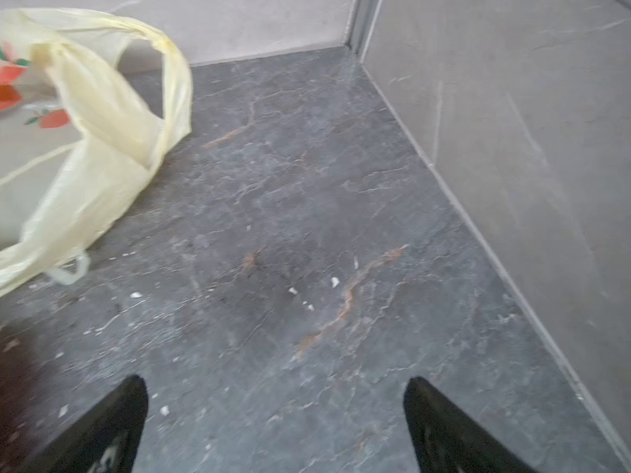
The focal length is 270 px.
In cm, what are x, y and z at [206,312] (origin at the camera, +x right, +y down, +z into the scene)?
(-11.1, 7.2, 25.4)

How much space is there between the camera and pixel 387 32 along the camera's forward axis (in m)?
0.472

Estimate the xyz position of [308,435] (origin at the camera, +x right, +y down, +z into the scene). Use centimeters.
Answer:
(-0.8, 16.1, 23.0)

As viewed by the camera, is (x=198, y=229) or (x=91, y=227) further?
(x=198, y=229)

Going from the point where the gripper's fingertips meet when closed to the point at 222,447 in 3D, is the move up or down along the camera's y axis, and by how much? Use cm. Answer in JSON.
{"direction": "down", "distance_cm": 11.5}

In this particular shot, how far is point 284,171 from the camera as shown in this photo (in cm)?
34.7

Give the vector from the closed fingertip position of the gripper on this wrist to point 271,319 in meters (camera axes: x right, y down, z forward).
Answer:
(-0.031, 0.028, 0.171)

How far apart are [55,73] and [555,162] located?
1.611 feet

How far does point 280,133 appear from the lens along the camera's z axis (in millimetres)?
375

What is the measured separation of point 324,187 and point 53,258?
0.289m

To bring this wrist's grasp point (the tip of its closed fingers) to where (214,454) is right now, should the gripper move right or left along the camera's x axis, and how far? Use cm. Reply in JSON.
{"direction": "left", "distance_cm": 6.9}

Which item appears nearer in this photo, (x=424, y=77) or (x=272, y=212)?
(x=272, y=212)

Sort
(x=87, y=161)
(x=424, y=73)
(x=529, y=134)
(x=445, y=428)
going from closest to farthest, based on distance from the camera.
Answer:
(x=445, y=428) → (x=87, y=161) → (x=529, y=134) → (x=424, y=73)

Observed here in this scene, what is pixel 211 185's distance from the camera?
0.320 meters

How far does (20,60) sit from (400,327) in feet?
1.468

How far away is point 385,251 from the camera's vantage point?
323 millimetres

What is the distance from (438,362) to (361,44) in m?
0.515

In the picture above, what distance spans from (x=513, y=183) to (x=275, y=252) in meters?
0.297

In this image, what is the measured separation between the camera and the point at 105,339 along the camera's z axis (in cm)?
22.6

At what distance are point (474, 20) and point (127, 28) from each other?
408mm

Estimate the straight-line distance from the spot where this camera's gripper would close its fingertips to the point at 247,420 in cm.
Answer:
17.1

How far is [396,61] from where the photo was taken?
0.470 meters

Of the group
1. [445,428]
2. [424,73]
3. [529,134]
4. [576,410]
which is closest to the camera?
[445,428]

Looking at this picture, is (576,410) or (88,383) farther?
(576,410)

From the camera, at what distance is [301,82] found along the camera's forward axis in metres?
0.428

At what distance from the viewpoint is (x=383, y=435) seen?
24.2 cm

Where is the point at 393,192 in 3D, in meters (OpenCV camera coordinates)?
(0.098, -0.053, 0.363)
